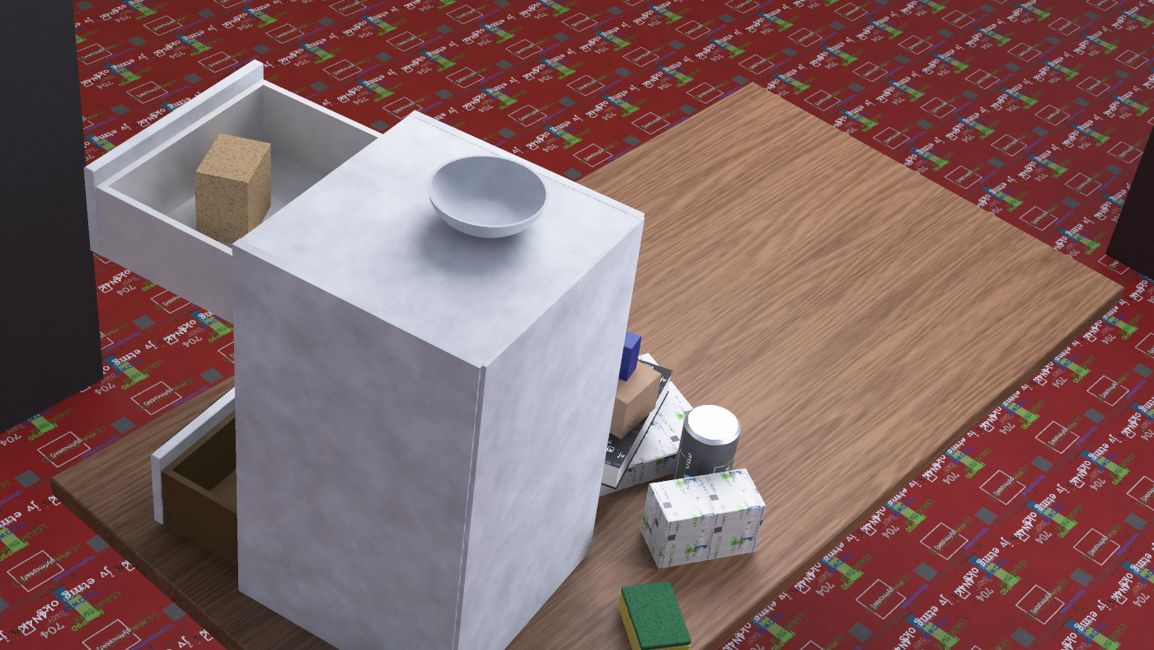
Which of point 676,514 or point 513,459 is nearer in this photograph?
point 513,459

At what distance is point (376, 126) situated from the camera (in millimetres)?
4252

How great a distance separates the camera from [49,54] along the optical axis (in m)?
2.986

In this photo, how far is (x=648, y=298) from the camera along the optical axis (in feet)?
8.017

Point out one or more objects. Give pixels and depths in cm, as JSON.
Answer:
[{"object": "bowl", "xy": [487, 195], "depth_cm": 176.7}]

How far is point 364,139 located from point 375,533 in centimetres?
41.3

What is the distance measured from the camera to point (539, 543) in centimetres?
191.1

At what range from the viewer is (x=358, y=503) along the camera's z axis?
70.04 inches

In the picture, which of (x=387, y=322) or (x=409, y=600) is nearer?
(x=387, y=322)

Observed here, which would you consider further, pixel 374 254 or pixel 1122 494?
pixel 1122 494

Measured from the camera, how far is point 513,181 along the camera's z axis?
1767 mm

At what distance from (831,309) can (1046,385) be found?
1.480 metres

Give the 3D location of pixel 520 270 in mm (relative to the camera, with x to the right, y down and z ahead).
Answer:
(-53, -50, 1690)

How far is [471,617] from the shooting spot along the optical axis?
182.1cm

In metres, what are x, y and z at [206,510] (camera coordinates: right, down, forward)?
(-0.401, 0.200, 1.965)

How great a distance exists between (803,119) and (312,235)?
51.01 inches

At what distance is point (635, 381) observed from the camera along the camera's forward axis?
2118 mm

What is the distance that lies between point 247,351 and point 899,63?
327.5 centimetres
